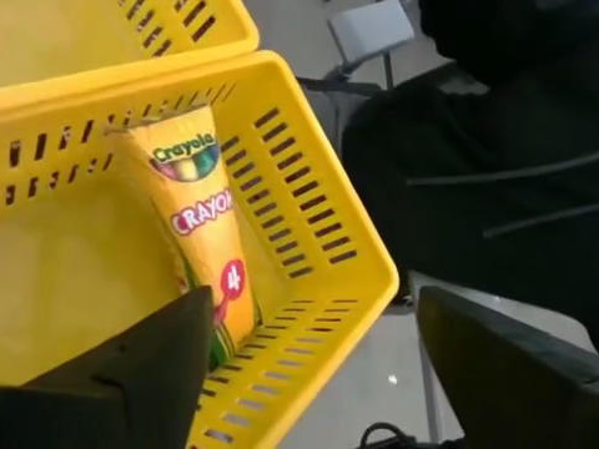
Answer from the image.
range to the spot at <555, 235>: 0.439 m
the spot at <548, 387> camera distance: 0.064 m
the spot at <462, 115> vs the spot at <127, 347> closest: the spot at <127, 347>
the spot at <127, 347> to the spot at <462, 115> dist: 0.512 m
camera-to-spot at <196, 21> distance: 0.166 m
